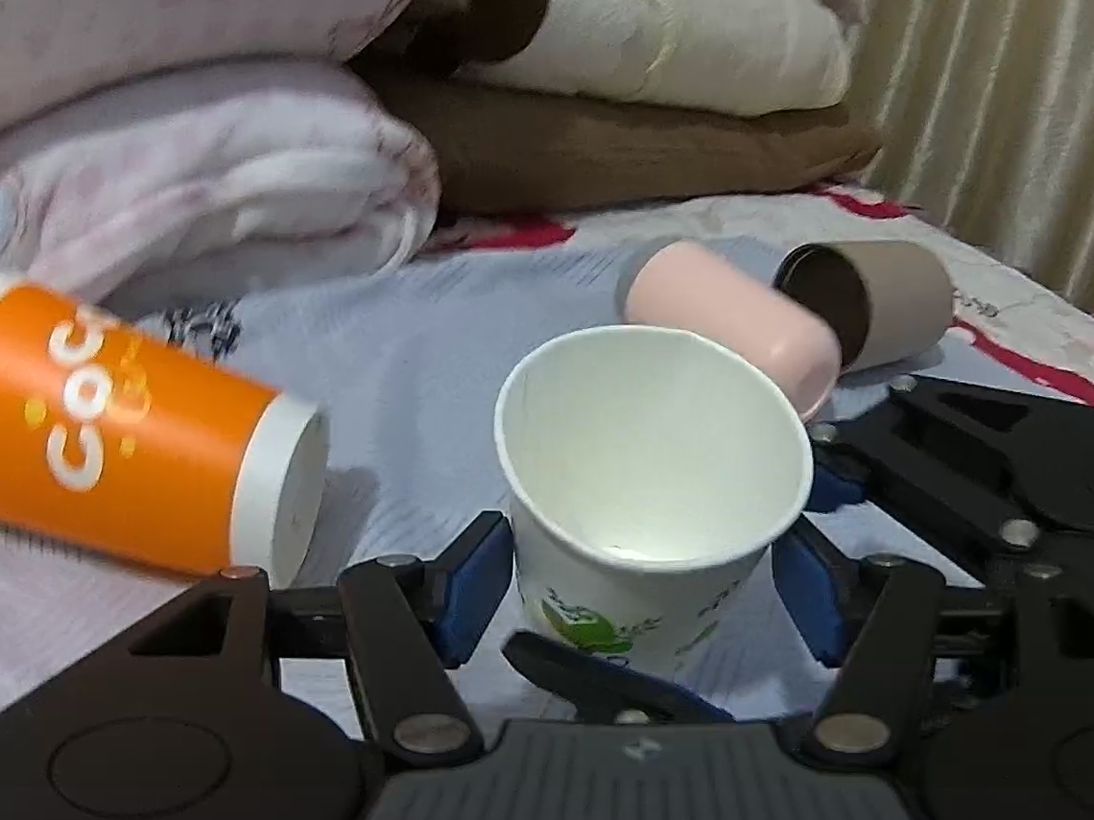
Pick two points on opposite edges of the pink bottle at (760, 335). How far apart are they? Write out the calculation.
True span ≈ 12.2 cm
Endpoints: (630, 264), (836, 378)
Span in the image = √((836 - 630)² + (378 - 264)²) = 235 px
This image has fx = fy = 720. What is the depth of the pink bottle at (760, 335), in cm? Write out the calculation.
Depth = focal length · true span / span in the image = 720 · 12.2 / 235 = 37.4 cm
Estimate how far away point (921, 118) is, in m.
1.198
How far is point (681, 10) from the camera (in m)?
0.580
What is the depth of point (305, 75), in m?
0.340
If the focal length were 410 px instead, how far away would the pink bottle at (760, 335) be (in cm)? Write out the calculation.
Depth = focal length · true span / span in the image = 410 · 12.2 / 235 = 21.3 cm
